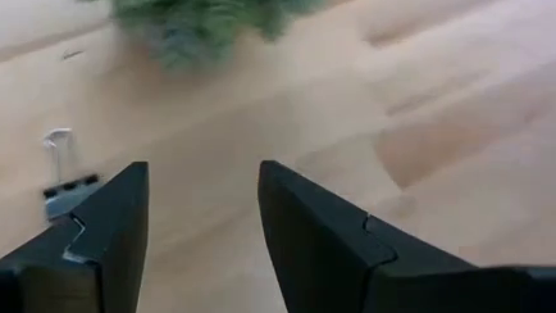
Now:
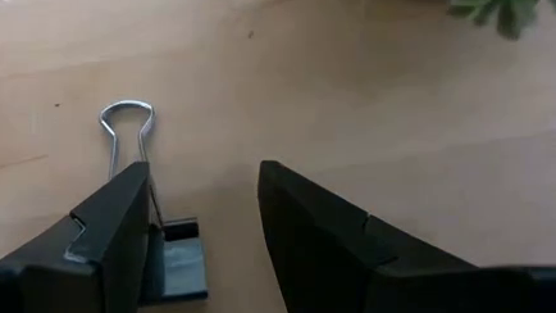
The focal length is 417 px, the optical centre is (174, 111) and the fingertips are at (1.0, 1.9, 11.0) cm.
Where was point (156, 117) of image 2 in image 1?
[71, 135]
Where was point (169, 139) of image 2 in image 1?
[81, 143]
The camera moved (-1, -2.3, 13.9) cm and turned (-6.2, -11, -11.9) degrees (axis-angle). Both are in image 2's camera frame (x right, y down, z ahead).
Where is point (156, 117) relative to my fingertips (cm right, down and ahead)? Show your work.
Match in image 1: (71, 135)
Lens distortion: small
With the camera's turn undone = (71, 135) rotated by (6.2, 11, 11.9) degrees = (154, 77)
Shift in y = 77 − 117 = -40 px
Pixels from centre = 77 − 111 = -34 px
Depth = (focal length × move down − pixels from centre × move ahead) ÷ shift = (417 × (-2.3) − (-34) × 13.9) ÷ (-40) = (-959.1 − (-472.6)) ÷ (-40) = -486.5 ÷ (-40) = 12.2 cm
Right of the camera = (x − centre x) × depth ÷ focal length = (156 − 174) × 12.2 ÷ 417 = -0.5 cm
Down from the camera = (y − centre y) × depth ÷ focal length = (117 − 111) × 12.2 ÷ 417 = 0.2 cm
Offset = (right, down, depth) − fingertips = (-0.5, 0.2, 12.2) − (1.0, 1.9, 11.0) = (-1.5, -1.7, 1.2) cm
Is that point where the fingertips would close? no
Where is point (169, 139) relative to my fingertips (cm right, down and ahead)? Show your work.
Match in image 1: (81, 143)
Lens distortion: small
With the camera's turn undone = (81, 143) rotated by (6.2, 11, 11.9) degrees = (162, 87)
Shift in y = 87 − 139 = -52 px
Pixels from centre = 87 − 111 = -24 px
Depth = (focal length × move down − pixels from centre × move ahead) ÷ shift = (417 × (-2.3) − (-24) × 13.9) ÷ (-52) = (-959.1 − (-333.6)) ÷ (-52) = -625.5 ÷ (-52) = 12.0 cm
Right of the camera = (x − centre x) × depth ÷ focal length = (169 − 174) × 12.0 ÷ 417 = -0.1 cm
Down from the camera = (y − centre y) × depth ÷ focal length = (139 − 111) × 12.0 ÷ 417 = 0.8 cm
Offset = (right, down, depth) − fingertips = (-0.1, 0.8, 12.0) − (1.0, 1.9, 11.0) = (-1.1, -1.1, 1.0) cm
Is that point where the fingertips would close? maybe
